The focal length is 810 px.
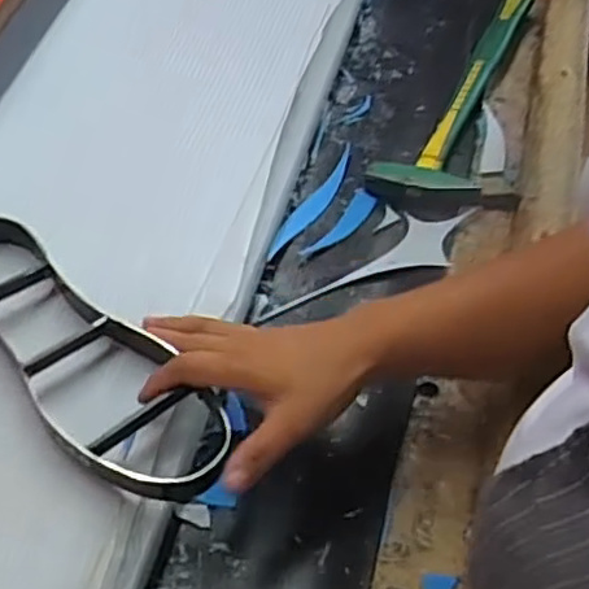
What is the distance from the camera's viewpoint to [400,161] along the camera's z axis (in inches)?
29.01

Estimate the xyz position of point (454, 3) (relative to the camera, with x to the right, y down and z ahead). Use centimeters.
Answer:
(17.3, -31.5, 90.5)

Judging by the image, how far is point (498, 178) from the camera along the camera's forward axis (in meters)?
0.711

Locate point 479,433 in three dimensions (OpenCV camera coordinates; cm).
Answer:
(13.0, 9.8, 57.4)

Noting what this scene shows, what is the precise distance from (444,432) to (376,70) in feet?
1.314

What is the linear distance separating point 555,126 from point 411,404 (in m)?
0.304

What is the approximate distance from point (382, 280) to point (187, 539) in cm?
25.7

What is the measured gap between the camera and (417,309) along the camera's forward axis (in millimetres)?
509

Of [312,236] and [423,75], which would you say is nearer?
[312,236]

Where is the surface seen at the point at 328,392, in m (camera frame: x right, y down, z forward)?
(0.021, 0.059, 0.487)

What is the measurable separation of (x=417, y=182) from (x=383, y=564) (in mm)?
320

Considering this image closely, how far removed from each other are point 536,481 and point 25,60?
3.260ft

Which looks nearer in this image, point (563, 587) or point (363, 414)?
point (563, 587)

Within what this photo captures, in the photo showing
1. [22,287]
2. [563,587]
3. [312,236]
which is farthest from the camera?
[312,236]

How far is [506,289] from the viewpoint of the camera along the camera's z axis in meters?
0.500

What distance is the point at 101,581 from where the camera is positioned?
48.3cm

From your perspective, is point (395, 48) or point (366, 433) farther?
point (395, 48)

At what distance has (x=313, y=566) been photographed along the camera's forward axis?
0.525 meters

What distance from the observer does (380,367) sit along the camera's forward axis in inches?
19.72

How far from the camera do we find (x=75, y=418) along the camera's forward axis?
566 millimetres

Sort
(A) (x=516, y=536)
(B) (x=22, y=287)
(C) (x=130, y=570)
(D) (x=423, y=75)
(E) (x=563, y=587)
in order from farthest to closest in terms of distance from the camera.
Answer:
(D) (x=423, y=75), (B) (x=22, y=287), (C) (x=130, y=570), (A) (x=516, y=536), (E) (x=563, y=587)

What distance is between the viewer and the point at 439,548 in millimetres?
524

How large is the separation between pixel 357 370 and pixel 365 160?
0.302 meters
